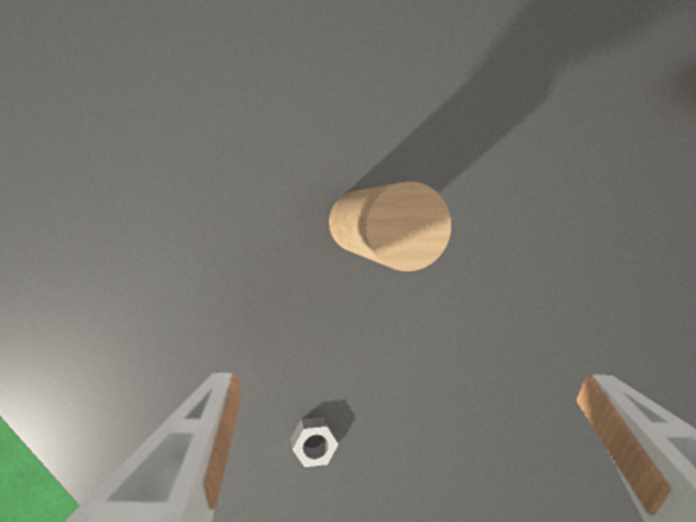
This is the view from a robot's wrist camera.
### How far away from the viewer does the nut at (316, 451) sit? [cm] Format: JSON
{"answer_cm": 21.1}

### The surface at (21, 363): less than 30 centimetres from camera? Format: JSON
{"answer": true}

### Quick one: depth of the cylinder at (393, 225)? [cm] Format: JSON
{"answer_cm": 14.3}

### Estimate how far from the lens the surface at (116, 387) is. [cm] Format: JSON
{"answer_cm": 19.0}

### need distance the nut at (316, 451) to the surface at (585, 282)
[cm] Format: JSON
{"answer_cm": 16.8}

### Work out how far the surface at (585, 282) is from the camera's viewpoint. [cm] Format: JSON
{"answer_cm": 24.0}

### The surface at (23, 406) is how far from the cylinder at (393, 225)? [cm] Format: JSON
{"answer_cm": 18.0}

